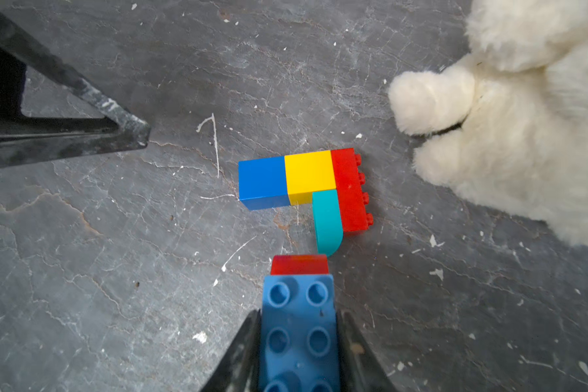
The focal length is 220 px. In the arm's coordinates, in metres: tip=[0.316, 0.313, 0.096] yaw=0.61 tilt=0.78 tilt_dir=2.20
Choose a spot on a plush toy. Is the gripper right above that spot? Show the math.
Plush toy: pixel (509, 135)
Going straight down, the gripper lands at: (303, 321)
Error right in the picture ~ 0.131 m
Error up in the picture ~ 0.096 m
Picture right, in the arm's axes = (cos(yaw), sin(yaw)) = (cos(0.61), sin(0.61)) = (0.820, 0.573)
Picture up, in the arm's axes = (-sin(yaw), cos(yaw)) = (-0.573, 0.820)
Move = error right * picture right + error up * picture up = 0.131 * (0.820, 0.573) + 0.096 * (-0.573, 0.820) = (0.052, 0.154) m
Goal = tip + move = (0.316, 0.313) + (0.052, 0.154) = (0.368, 0.467) m
Distance to move = sqrt(0.052**2 + 0.154**2) = 0.163 m
Lined up (within 0.02 m)? 0.163 >= 0.02, so no
